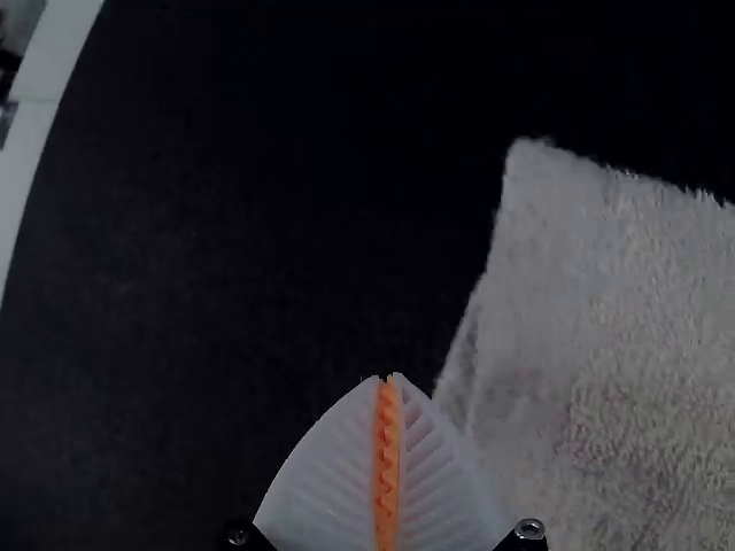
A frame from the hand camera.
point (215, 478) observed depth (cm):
22.7
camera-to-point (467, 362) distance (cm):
17.7
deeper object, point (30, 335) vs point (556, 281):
point (30, 335)
